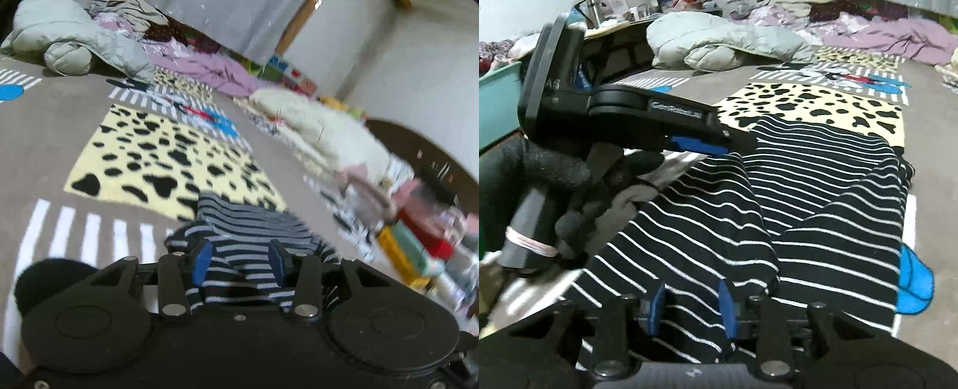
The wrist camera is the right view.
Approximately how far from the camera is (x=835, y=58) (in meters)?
0.771

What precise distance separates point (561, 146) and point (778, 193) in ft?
0.534

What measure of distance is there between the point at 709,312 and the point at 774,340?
0.270ft

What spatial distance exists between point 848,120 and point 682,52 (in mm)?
523

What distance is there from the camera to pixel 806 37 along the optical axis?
1012mm

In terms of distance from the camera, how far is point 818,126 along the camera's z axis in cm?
29.3

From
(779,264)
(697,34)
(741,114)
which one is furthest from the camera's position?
(697,34)

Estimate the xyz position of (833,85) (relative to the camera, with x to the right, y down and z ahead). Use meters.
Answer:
(0.230, -0.220, 0.502)

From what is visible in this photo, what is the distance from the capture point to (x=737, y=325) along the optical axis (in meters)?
0.087

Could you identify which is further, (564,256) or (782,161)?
(782,161)

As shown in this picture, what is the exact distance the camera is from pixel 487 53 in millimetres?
864

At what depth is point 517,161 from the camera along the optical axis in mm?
160

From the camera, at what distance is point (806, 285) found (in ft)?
0.463

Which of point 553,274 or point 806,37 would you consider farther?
point 806,37

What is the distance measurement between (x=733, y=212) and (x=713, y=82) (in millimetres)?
481

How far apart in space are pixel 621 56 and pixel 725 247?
197.0 cm

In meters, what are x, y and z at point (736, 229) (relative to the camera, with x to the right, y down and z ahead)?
(0.012, 0.022, 0.184)

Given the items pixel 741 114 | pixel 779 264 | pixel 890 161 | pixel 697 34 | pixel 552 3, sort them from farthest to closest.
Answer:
pixel 552 3
pixel 697 34
pixel 741 114
pixel 890 161
pixel 779 264

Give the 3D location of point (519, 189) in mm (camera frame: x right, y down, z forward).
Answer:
(-143, -7, 169)

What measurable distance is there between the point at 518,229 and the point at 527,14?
1751 mm

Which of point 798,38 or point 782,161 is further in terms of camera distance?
point 798,38

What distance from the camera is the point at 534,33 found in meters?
1.093

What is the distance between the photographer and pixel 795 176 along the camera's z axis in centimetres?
23.2
